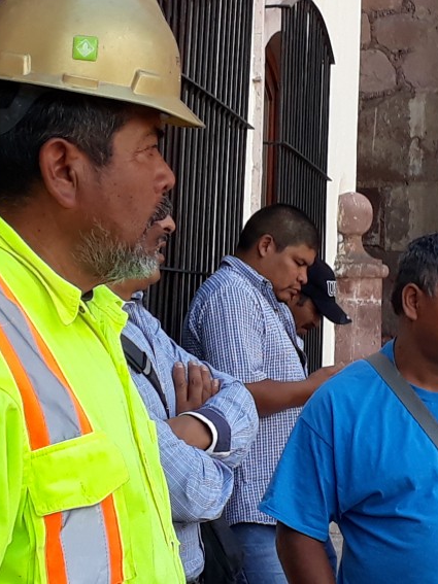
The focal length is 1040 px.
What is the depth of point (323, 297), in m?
4.324
